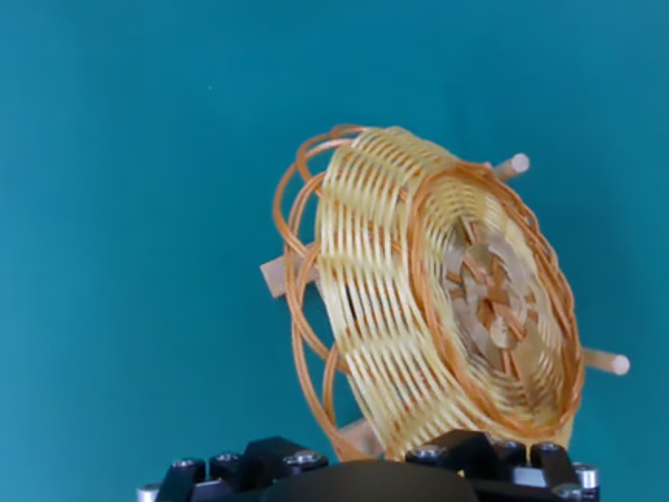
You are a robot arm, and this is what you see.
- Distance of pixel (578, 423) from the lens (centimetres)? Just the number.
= 43.4
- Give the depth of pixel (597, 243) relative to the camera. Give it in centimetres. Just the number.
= 43.9
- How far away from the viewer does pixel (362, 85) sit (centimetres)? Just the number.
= 44.2
